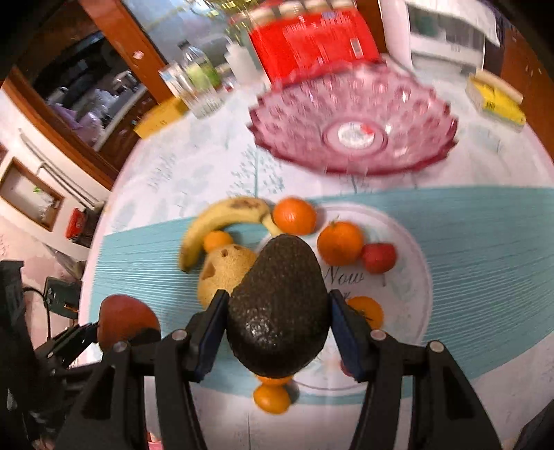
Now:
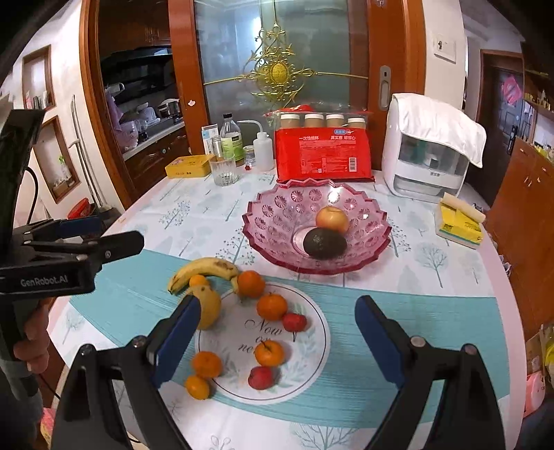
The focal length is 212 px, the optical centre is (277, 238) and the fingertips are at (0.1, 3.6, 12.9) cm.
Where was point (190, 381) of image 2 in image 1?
[259, 394]
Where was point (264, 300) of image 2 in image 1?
[326, 234]
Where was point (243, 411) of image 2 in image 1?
[341, 405]
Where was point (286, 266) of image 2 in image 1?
[336, 173]
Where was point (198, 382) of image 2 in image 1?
[271, 392]
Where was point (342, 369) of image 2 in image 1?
[457, 303]
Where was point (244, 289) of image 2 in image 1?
[289, 228]
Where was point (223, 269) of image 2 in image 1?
[245, 211]
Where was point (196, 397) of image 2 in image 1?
[274, 412]
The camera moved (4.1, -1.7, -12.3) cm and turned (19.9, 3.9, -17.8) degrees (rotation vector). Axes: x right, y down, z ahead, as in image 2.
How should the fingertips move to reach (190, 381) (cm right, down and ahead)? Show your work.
Match in image 1: (259, 394)
Lens distortion: significant, but it mostly cancels in the depth
Corrected for the turn = (259, 394) rotated by (-19.9, -3.9, 17.8) degrees = (150, 534)
Parallax in y = 534 - 381 = 153 px
Pixels from centre = 534 - 238 = 296 px
Depth = (focal length * move down - pixels from centre * move ahead) / parallax = (212 * (-1.7) - 296 * (-12.3)) / 153 = (-360.4 - (-3640.8)) / 153 = 3280.4 / 153 = 21.4 cm
Right of the camera: about -11.5 cm
Down from the camera: about 18.9 cm
From the fingertips = (right, down, depth) - fingertips = (-11.5, 18.9, 21.4) - (0.1, 3.6, 12.9) = (-11.6, 15.3, 8.5) cm
Between the fingers? no
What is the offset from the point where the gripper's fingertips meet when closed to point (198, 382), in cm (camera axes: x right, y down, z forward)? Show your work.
Match in image 1: (271, 392)
Lens distortion: significant, but it mostly cancels in the depth
Corrected for the turn = (271, 392) rotated by (-19.9, -3.9, 17.8) degrees = (168, 535)
Parallax in y = 535 - 382 = 153 px
Pixels from centre = 535 - 238 = 297 px
Depth = (focal length * move down - pixels from centre * move ahead) / parallax = (212 * (-1.7) - 297 * (-12.3)) / 153 = (-360.4 - (-3653.1)) / 153 = 3292.7 / 153 = 21.5 cm
Right of the camera: about -10.3 cm
Down from the camera: about 18.8 cm
From the fingertips = (right, down, depth) - fingertips = (-10.3, 18.8, 21.5) - (0.1, 3.6, 12.9) = (-10.4, 15.2, 8.6) cm
Between the fingers? no
